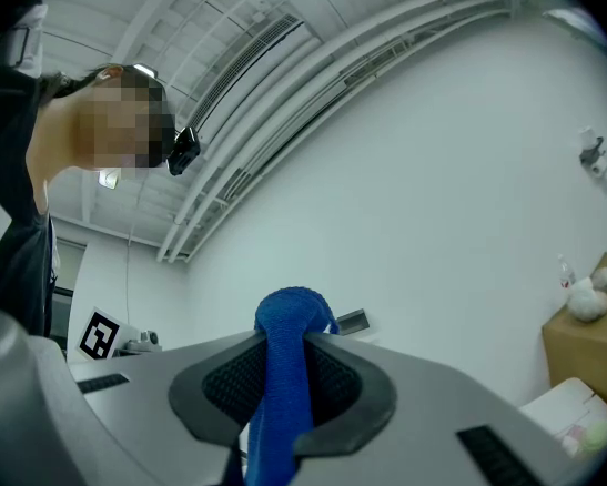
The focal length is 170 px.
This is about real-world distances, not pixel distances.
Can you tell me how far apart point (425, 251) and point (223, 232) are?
1.92 metres

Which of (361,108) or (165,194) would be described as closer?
(361,108)

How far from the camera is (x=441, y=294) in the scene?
611 millimetres

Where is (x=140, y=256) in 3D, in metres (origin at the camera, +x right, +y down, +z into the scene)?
(-2.354, 0.183, 1.785)

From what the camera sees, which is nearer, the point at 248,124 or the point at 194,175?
the point at 248,124

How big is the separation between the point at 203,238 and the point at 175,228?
0.40 m

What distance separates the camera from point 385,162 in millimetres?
926

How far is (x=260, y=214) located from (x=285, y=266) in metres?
0.62

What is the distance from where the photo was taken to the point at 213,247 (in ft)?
6.30

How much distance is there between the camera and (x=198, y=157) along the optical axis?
58.33 inches

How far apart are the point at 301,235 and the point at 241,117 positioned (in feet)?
3.58

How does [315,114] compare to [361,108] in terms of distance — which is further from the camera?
[315,114]

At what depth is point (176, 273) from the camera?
2.15 meters

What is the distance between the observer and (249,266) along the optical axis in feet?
4.61

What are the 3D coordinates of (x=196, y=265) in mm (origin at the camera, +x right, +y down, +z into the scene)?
(-1548, 326, 2143)

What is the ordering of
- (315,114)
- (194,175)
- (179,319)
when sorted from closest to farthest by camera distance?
(315,114) → (194,175) → (179,319)

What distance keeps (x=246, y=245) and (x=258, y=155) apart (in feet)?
2.87

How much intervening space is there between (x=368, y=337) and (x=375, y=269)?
0.34 metres

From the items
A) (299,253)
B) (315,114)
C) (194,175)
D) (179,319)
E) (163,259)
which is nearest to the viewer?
(299,253)

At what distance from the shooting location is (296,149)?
145.8cm

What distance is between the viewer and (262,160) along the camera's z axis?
154.1cm

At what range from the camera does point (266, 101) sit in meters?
1.03

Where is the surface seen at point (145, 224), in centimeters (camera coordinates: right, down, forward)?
(-223.0, -28.5, 179.7)
